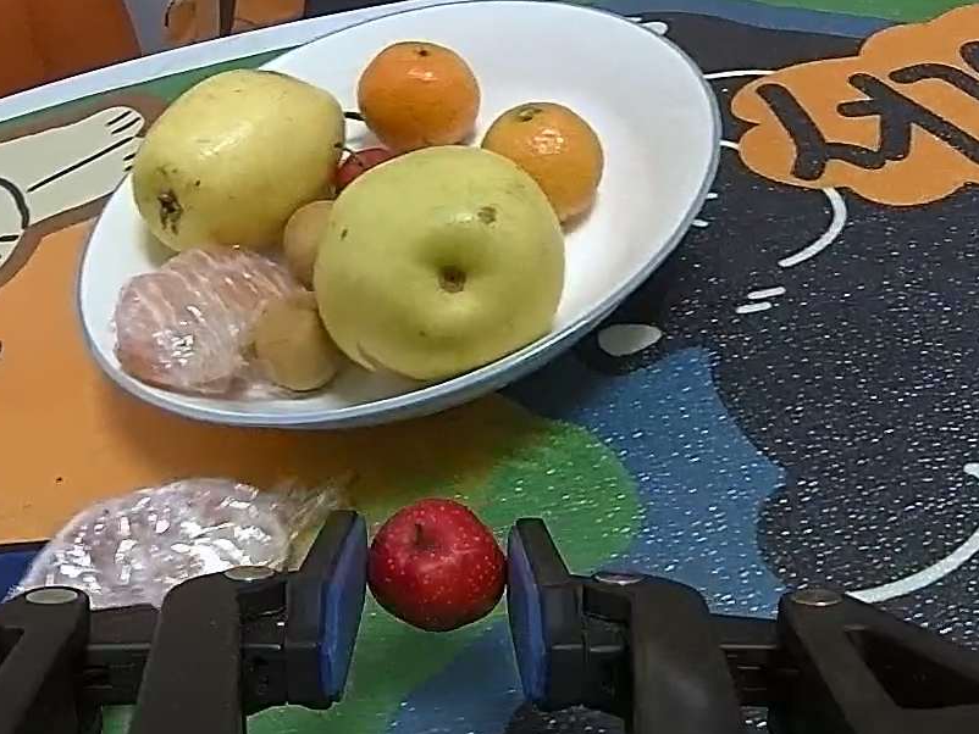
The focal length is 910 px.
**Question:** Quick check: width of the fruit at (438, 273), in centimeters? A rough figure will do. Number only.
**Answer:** 6

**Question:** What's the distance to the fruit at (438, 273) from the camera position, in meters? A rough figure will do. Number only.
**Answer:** 0.20

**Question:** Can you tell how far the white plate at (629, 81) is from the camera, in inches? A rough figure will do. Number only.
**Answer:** 12

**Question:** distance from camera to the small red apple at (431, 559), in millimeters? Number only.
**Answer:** 128

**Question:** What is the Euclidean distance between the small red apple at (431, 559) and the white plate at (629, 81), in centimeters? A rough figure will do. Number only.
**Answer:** 21

